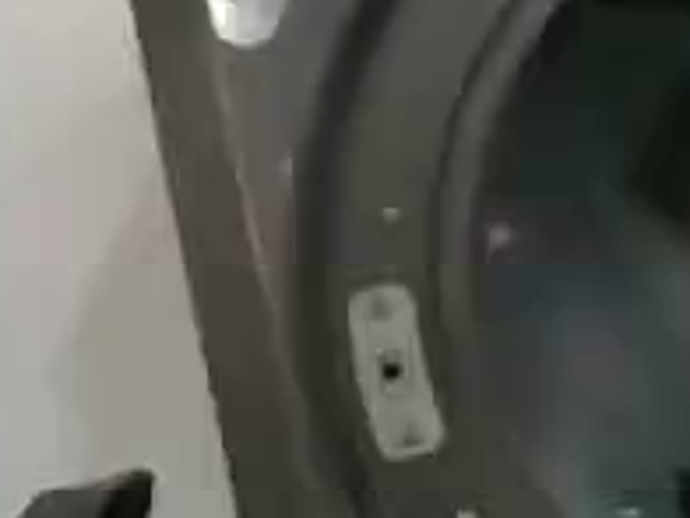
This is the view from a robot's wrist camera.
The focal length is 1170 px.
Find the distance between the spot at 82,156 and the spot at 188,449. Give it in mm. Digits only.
72
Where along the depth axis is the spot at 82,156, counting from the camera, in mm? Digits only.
273
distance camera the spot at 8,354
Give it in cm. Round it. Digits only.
27
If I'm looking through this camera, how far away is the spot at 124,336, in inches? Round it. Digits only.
11
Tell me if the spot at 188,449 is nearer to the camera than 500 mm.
yes
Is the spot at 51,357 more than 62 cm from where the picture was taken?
no
